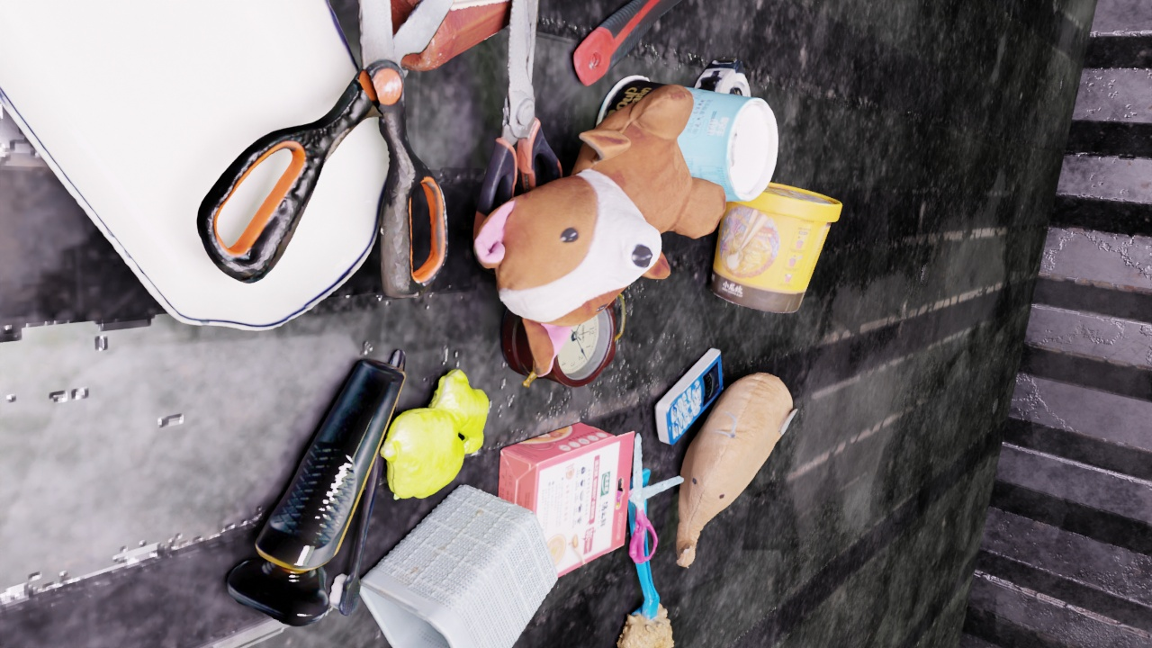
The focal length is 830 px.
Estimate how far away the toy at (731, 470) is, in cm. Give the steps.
Opposite edges: (790, 393), (677, 563)
Physical span ≈ 21.8 cm
Span in the image = √((790 - 677)² + (563 - 393)²) = 204 px
Distance = focal length × physical span / span in the image = 830 × 21.8 / 204 = 88.7 cm
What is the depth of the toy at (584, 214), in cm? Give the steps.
Opposite edges: (479, 263), (691, 92)
Physical span ≈ 18.8 cm
Span in the image = √((691 - 479)² + (263 - 92)²) = 272 px
Distance = focal length × physical span / span in the image = 830 × 18.8 / 272 = 57.4 cm
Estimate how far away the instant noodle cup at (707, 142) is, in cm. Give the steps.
Opposite edges: (617, 82), (772, 177)
Physical span ≈ 14.8 cm
Span in the image = √((772 - 617)² + (177 - 82)²) = 182 px
Distance = focal length × physical span / span in the image = 830 × 14.8 / 182 = 67.5 cm
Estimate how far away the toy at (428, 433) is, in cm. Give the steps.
Opposite edges: (387, 486), (483, 390)
Physical span ≈ 9.5 cm
Span in the image = √((483 - 387)² + (486 - 390)²) = 136 px
Distance = focal length × physical span / span in the image = 830 × 9.5 / 136 = 58.0 cm
